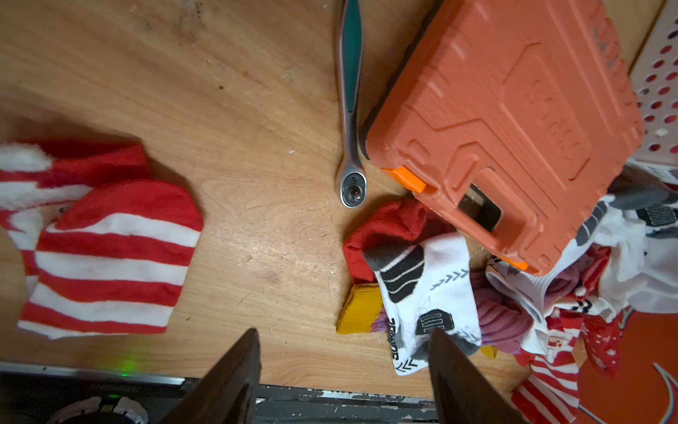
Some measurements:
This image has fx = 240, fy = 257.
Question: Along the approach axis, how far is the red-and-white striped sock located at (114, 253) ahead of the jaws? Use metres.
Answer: 0.067 metres

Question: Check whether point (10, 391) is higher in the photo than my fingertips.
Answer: No

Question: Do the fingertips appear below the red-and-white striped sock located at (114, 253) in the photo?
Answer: Yes

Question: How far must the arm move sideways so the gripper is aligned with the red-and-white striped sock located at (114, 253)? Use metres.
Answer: Left: 0.154 metres

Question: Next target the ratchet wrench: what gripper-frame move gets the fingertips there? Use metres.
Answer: Right: 0.008 metres, up: 0.014 metres, forward: 0.124 metres

